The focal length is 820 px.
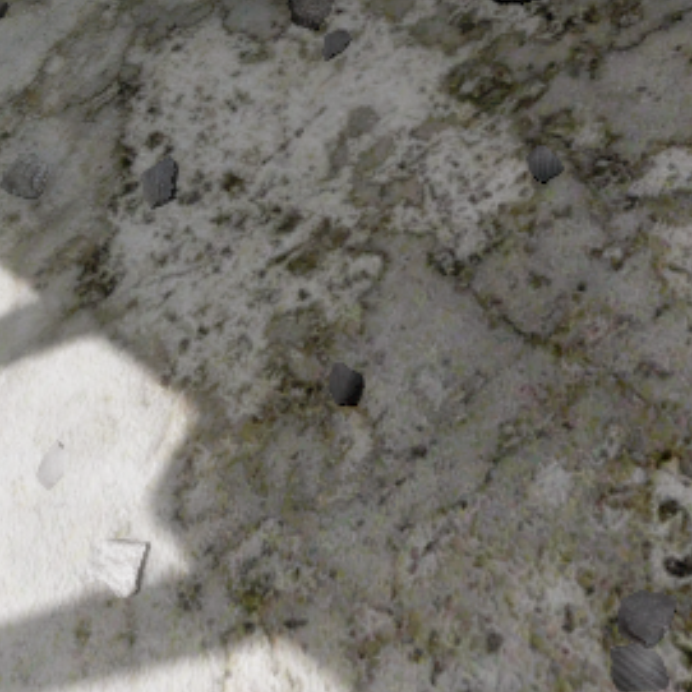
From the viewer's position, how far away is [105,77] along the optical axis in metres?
2.85

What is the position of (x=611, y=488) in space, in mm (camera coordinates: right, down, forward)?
(543, 272, 1721)

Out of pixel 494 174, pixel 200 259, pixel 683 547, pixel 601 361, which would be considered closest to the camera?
pixel 683 547

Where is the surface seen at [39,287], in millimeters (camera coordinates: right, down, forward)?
(-952, -209, 2626)

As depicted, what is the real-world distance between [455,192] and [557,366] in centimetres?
54

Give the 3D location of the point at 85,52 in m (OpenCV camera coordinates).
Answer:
(-0.97, -1.11, 2.96)

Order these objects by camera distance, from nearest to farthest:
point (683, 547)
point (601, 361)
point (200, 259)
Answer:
point (683, 547) < point (601, 361) < point (200, 259)

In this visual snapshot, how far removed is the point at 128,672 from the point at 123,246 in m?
1.15

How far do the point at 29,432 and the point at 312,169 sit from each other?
1084 mm

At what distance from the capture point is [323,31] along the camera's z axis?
248 cm

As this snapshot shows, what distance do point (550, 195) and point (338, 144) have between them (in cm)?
66

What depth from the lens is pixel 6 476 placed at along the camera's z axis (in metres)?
2.43

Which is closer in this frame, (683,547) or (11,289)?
(683,547)

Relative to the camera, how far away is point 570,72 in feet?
6.71

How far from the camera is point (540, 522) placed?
1.76 meters

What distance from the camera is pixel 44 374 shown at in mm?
2494

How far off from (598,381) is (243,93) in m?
1.45

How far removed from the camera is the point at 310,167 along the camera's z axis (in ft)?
7.62

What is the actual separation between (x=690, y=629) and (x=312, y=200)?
4.45 feet

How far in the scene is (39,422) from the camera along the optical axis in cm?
244

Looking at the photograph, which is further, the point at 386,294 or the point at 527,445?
the point at 386,294

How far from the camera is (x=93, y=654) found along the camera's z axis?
213 centimetres

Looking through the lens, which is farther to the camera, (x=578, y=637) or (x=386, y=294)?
(x=386, y=294)
